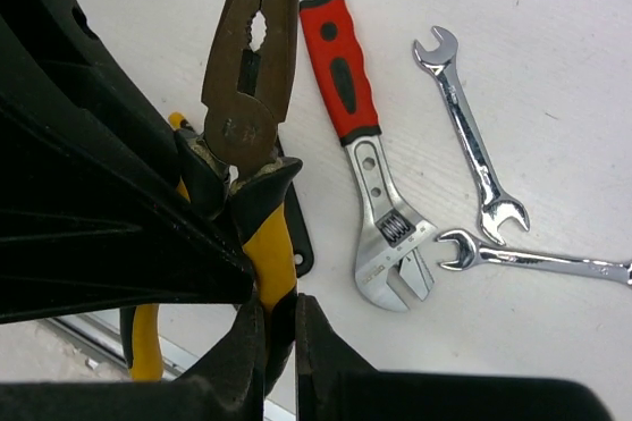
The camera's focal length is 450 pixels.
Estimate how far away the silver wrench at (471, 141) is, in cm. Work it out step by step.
Actual size ~ 12.7 cm
Opposite edges: (435, 50), (503, 221)
Apparent size = sqrt((503 - 435)**2 + (221 - 50)**2) = 184 px
Distance = focal length * actual size / apparent size = 450 * 12.7 / 184 = 31.1 cm
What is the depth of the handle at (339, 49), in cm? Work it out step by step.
Actual size ~ 3.4 cm
Opposite edges: (311, 59), (359, 44)
Apparent size = sqrt((359 - 311)**2 + (59 - 44)**2) = 50 px
Distance = focal length * actual size / apparent size = 450 * 3.4 / 50 = 30.6 cm
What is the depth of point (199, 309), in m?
0.336
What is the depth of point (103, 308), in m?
0.120
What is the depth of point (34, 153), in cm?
9.1
